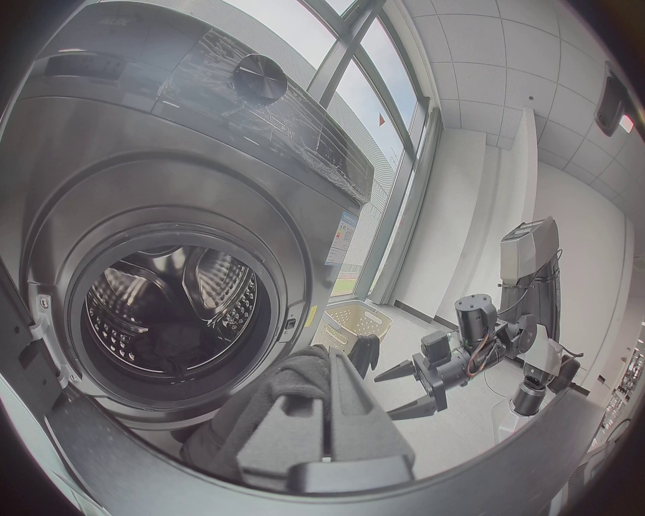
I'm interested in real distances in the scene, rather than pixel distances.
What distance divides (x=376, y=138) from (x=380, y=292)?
172.6 cm

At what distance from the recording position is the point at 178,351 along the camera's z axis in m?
0.26

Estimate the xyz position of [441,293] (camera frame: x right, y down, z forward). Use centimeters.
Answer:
(156.7, 47.6, 198.3)

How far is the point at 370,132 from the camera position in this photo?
1255mm

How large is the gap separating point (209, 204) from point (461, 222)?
2.56m

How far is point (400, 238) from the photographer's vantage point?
201.2 cm

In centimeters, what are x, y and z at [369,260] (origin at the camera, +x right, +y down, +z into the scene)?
(56.4, 4.0, 202.0)

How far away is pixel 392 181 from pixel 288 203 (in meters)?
2.00

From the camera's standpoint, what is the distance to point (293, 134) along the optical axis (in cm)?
18.3

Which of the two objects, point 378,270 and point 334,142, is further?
point 378,270

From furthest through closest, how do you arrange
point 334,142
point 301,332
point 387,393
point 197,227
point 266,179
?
point 387,393 > point 301,332 > point 334,142 > point 266,179 > point 197,227

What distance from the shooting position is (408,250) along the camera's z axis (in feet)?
7.13

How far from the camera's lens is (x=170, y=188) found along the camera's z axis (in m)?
0.13

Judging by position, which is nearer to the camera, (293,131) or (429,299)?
(293,131)

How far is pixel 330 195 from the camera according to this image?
0.28m

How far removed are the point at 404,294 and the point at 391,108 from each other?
2.19 meters

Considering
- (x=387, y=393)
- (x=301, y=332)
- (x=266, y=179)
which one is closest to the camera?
(x=266, y=179)

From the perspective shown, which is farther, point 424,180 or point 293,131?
point 424,180

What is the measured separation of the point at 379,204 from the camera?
179.0 cm

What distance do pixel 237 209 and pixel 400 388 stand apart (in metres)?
1.15

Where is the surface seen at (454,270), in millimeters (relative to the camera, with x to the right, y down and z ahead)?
(1694, 177, 1896)

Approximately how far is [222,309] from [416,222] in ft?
7.46

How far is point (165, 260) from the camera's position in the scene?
344 millimetres
